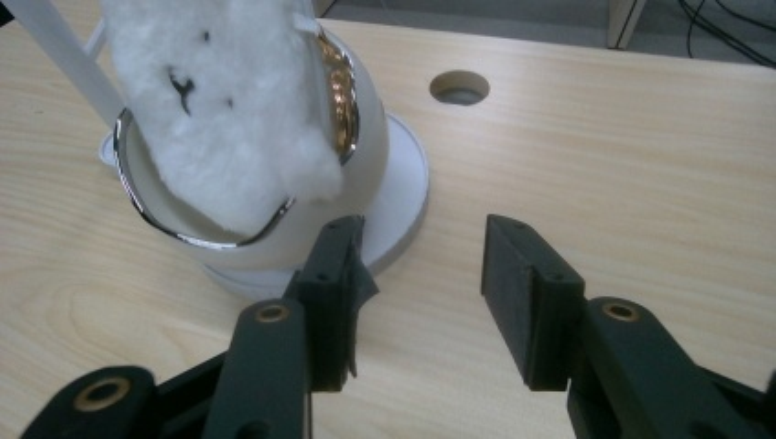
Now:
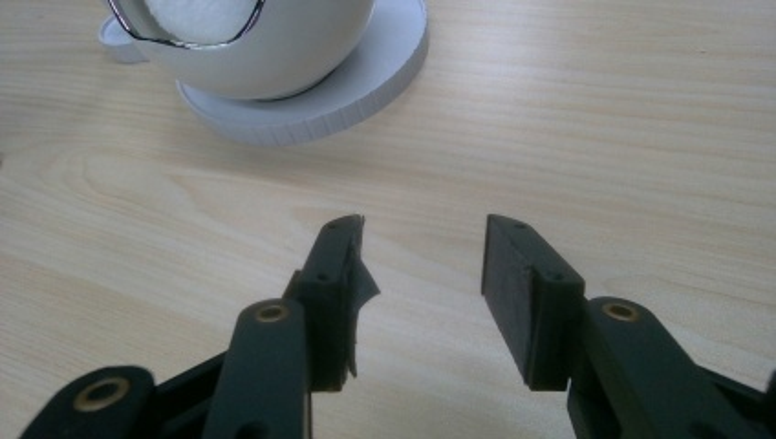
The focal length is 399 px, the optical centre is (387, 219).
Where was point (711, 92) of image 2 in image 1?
[695, 289]
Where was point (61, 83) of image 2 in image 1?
[54, 195]
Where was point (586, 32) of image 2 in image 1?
[580, 204]
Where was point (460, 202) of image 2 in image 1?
[460, 394]
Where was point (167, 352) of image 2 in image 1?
out of view
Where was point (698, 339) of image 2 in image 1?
out of view
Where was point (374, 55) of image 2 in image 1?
[379, 216]
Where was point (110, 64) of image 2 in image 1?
[108, 179]
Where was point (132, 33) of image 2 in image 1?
[143, 212]
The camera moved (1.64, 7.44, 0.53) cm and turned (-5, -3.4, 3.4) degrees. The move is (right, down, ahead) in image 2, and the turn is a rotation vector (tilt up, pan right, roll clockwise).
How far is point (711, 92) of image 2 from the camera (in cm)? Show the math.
Same point in image 1: (695, 289)
Lens distortion: small
Corrected for the turn = (695, 289) rotated by (5, 3.4, -3.4) degrees = (734, 236)
Parallax in y = 236 − 92 = 144 px
Pixels from centre = 236 − 219 = 17 px
Depth = (focal length × move down − pixels from centre × move ahead) / parallax = (399 × 7.44 − 17 × 0.53) / 144 = (2968.56 − 9.01) / 144 = 2959.55 / 144 = 20.6 cm
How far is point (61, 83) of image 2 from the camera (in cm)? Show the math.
Same point in image 1: (54, 195)
Lens distortion: small
Corrected for the turn = (54, 195) rotated by (5, 3.4, -3.4) degrees = (88, 180)
Parallax in y = 180 − 83 = 97 px
Pixels from centre = 180 − 219 = -39 px
Depth = (focal length × move down − pixels from centre × move ahead) / parallax = (399 × 7.44 − (-39) × 0.53) / 97 = (2968.56 − (-20.67)) / 97 = 2989.23 / 97 = 30.8 cm
